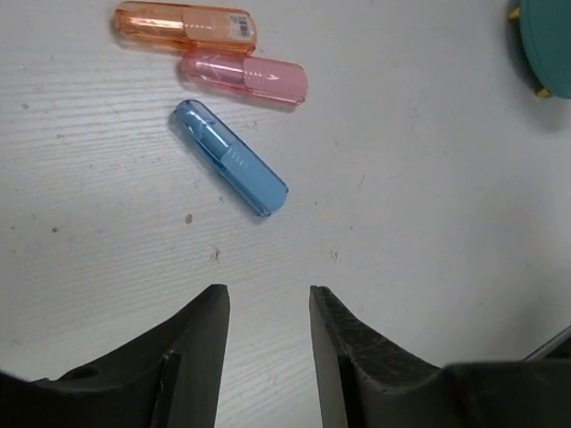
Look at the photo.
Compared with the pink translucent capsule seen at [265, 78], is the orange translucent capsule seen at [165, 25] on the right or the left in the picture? left
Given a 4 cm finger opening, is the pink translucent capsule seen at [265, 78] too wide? no
